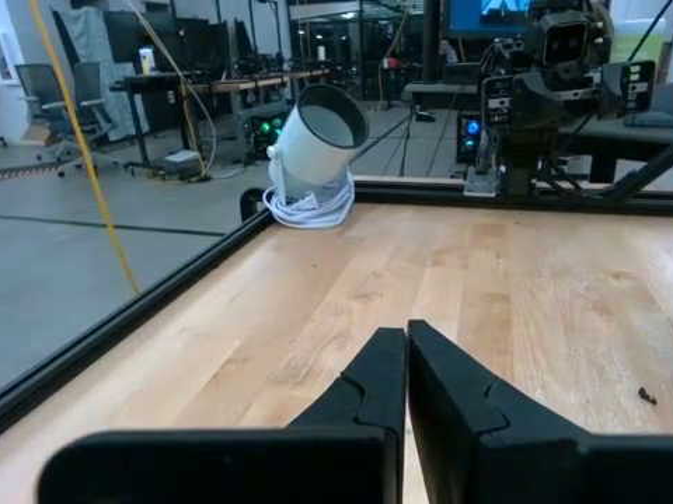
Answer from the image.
[request] Between pixel 121,150 and pixel 338,153, what's the distance, in centimeters? Just the number.
[reply] 531.5
[request] Between pixel 463,192 and pixel 438,297, what's the distance, in centimeters? Just the number.
[reply] 34.6
[request] Between pixel 90,217 and pixel 14,466, what's the distance, in centimeters? Just the number.
[reply] 366.9
[request] Along the viewing direction, how far away is pixel 438,297, in centimeters? Just the number.
[reply] 47.1
[request] Next: pixel 161,406 or pixel 463,192, which is closer to the camera?
[reply] pixel 161,406
[request] pixel 338,153 vs pixel 90,217, which is further away
[reply] pixel 90,217
